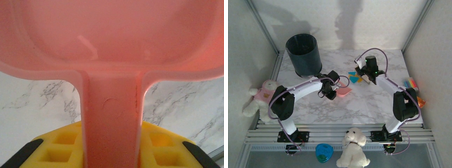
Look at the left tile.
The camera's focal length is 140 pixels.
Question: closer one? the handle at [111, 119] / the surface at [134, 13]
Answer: handle at [111, 119]

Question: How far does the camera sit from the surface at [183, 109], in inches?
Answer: 7

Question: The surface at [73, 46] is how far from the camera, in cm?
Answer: 9

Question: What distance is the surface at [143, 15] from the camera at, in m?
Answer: 0.08

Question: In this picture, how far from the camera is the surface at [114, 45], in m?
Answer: 0.09

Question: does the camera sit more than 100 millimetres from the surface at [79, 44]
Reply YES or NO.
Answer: NO

